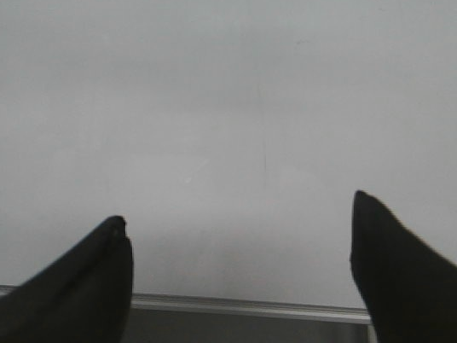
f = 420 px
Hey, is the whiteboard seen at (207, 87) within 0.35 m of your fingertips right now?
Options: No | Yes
Yes
